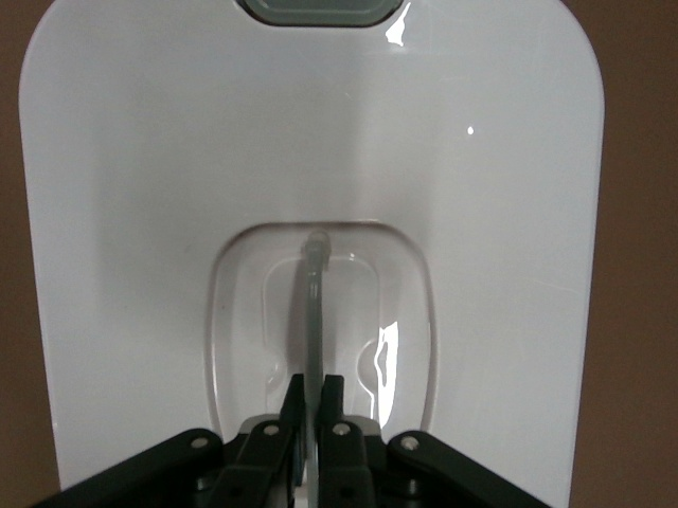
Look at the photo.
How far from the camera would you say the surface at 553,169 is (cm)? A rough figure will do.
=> about 19 centimeters
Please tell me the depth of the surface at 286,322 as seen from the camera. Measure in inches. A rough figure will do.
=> about 8 inches
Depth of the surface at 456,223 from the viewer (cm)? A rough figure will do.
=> about 19 centimeters
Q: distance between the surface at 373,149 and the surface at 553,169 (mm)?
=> about 82 millimeters
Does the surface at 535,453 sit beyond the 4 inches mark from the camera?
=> yes
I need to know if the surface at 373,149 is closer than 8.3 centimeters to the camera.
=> no
